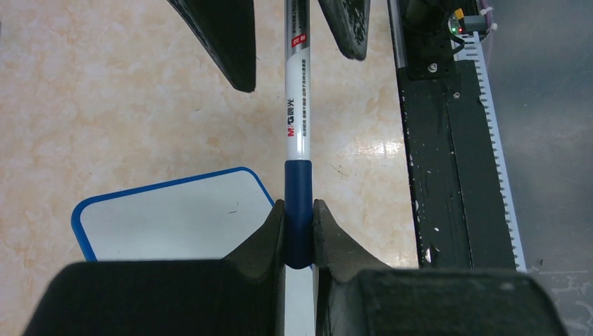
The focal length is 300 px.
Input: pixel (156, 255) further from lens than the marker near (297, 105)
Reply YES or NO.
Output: YES
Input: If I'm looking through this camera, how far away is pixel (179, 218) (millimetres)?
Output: ~292 mm
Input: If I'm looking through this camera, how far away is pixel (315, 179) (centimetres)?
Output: ~42.4 cm
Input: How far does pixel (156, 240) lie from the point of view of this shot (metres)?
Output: ~0.266 m
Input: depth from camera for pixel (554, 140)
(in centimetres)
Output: ~41.8 cm
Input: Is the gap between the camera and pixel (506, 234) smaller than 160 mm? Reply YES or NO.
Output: NO
